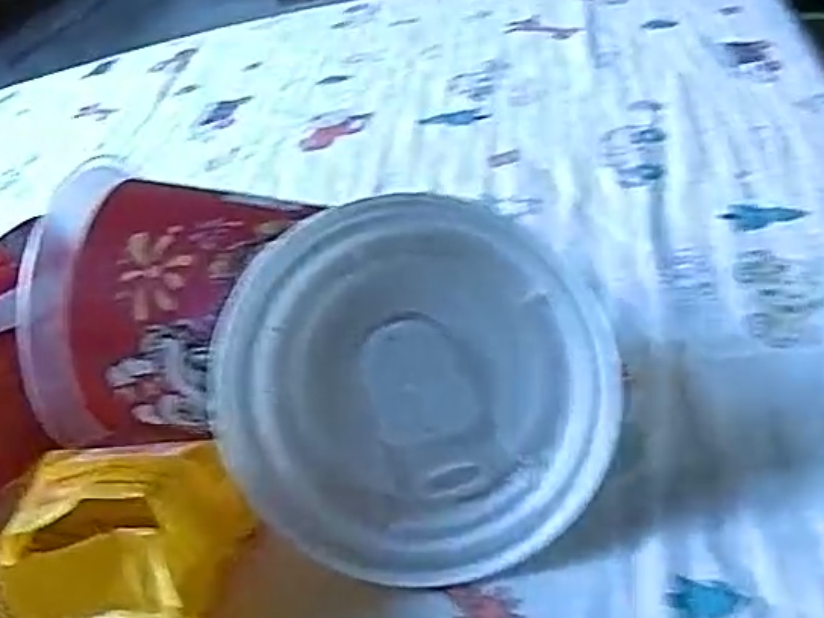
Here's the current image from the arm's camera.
The estimated width of the lid located at x=411, y=382 is 9.8 cm.
Measured in 3D, the distance from the cup located at x=134, y=265 to the lid located at x=411, y=382 is 8.1 cm.
